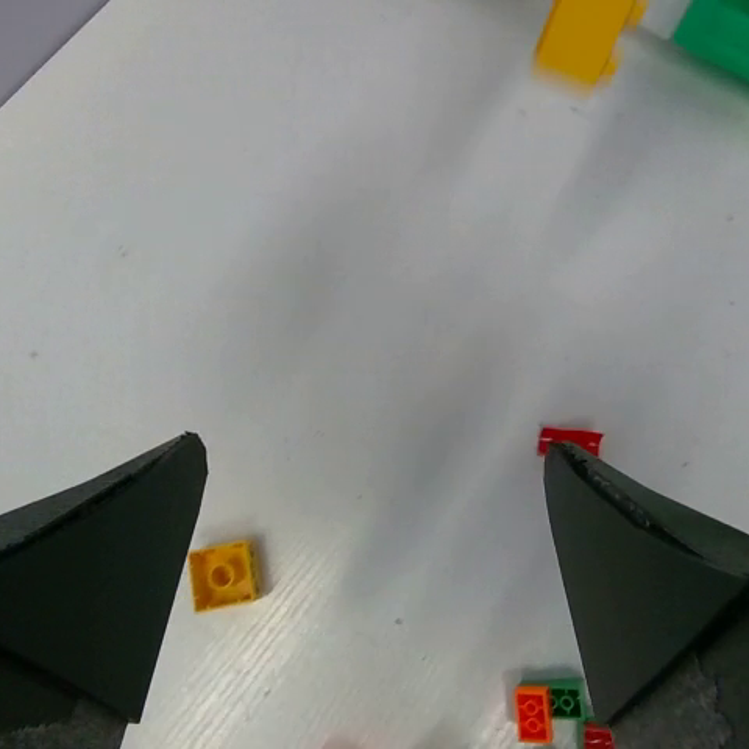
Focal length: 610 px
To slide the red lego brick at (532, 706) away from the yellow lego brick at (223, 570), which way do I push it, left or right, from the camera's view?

Right

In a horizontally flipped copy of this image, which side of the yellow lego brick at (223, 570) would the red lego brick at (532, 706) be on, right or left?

Left

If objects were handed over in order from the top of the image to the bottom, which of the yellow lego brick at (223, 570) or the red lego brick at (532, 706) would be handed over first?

The yellow lego brick

